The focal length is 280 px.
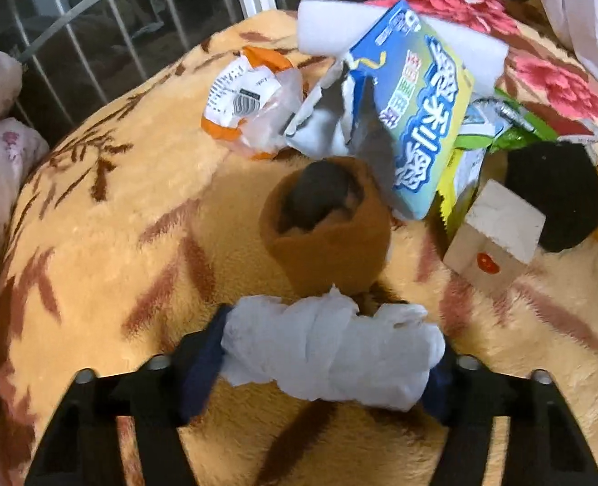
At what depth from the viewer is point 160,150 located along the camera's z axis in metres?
0.206

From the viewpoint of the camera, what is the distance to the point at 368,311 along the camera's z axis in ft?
0.375

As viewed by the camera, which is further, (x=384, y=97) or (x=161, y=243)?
(x=161, y=243)

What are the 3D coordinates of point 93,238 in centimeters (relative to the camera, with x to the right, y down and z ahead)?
(-14.4, -0.3, 15.8)

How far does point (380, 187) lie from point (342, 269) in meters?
0.031

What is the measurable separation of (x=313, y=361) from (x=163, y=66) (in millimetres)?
626

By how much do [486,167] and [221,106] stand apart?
186 mm

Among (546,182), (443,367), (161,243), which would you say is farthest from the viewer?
(161,243)

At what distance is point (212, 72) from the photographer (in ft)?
0.911

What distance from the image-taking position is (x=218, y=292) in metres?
0.127

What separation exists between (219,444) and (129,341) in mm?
71

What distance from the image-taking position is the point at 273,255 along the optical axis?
0.095 meters

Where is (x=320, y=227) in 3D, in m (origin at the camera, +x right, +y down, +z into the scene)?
(0.007, -0.005, 0.086)

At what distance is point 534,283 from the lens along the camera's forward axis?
10.1 centimetres

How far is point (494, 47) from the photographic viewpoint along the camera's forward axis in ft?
0.295

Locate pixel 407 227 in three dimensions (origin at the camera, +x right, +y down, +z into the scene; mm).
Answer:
(54, -8, 133)

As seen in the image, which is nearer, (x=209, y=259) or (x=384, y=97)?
(x=384, y=97)

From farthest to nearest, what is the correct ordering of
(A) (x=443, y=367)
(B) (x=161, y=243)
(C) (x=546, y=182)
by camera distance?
(B) (x=161, y=243), (C) (x=546, y=182), (A) (x=443, y=367)

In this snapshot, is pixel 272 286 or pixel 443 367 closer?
pixel 443 367

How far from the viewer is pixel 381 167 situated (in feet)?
0.285

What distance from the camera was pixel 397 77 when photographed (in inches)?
3.05

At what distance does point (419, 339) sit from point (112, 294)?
15.7cm

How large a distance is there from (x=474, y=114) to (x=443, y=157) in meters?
0.046
